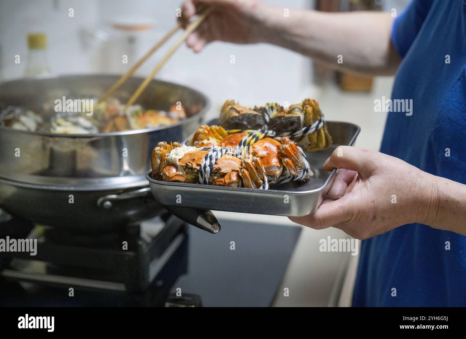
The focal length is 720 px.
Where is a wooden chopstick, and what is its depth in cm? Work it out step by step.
Location: (169, 54)
Endpoints: (124, 107), (211, 6)
Span in the image = sqrt((211 - 124)^2 + (107 - 6)^2) = 133 px
True span ≈ 18.4 cm
Depth = focal length * true span / span in the image = 720 * 18.4 / 133 = 99.6 cm
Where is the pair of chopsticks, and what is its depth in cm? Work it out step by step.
Location: (160, 63)
Endpoints: (99, 103), (212, 7)
Span in the image = sqrt((212 - 99)^2 + (103 - 7)^2) = 148 px
True span ≈ 21.0 cm
Depth = focal length * true span / span in the image = 720 * 21.0 / 148 = 102.2 cm
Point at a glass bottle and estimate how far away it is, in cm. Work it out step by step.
Location: (37, 56)
Endpoints: (36, 76), (37, 33)
Span in the image = sqrt((37 - 36)^2 + (76 - 33)^2) = 43 px
True span ≈ 7.3 cm
Depth = focal length * true span / span in the image = 720 * 7.3 / 43 = 122.2 cm
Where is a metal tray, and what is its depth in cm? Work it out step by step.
Location: (261, 199)
Endpoints: (162, 204), (352, 143)
Span in the image = sqrt((352 - 162)^2 + (204 - 143)^2) = 200 px
True span ≈ 19.3 cm
Depth = focal length * true span / span in the image = 720 * 19.3 / 200 = 69.5 cm
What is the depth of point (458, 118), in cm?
78.7
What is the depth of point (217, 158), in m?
0.706
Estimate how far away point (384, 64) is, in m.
1.084
